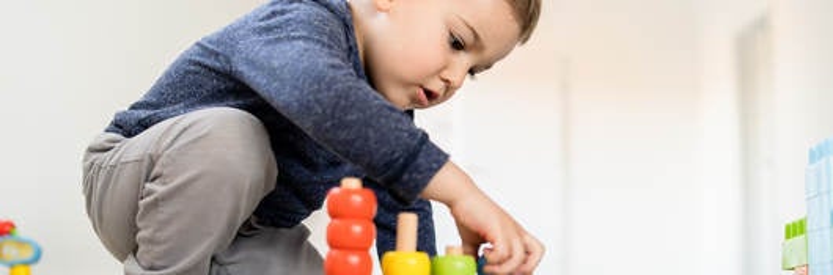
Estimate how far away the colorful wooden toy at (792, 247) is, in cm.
101.7
